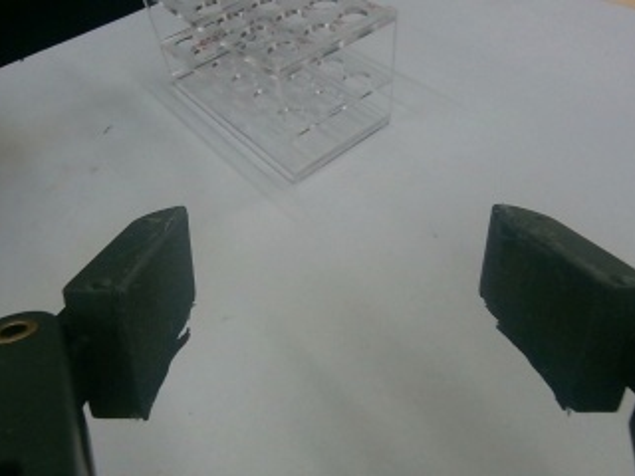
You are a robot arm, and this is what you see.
Please report the distance between the lens and the surface at 425,270. Use m. Answer in a sentence.

Measured from the camera, the surface at 425,270 is 0.212 m away.

The surface at 417,52 vs the surface at 260,407, which is nearer the lens? Answer in a sentence.

For the surface at 417,52 versus the surface at 260,407, closer to the camera is the surface at 260,407.

So how far is the surface at 425,270 from the surface at 312,316? Use m. Answer in a sentence.

From the surface at 425,270 to the surface at 312,316 it is 0.060 m.

Is the surface at 312,316 further back in the scene than the surface at 455,177? True or false?

false

Does the surface at 2,201 fall at a range of less than 0.6 m from the camera? True or false?

true

